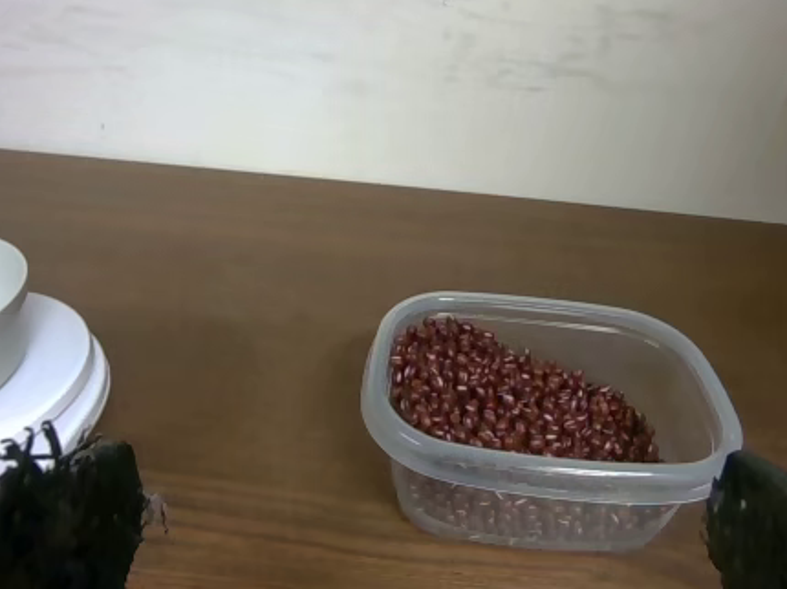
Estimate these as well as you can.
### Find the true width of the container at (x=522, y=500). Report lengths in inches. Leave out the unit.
6.1

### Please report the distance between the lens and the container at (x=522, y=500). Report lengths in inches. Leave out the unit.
9.5

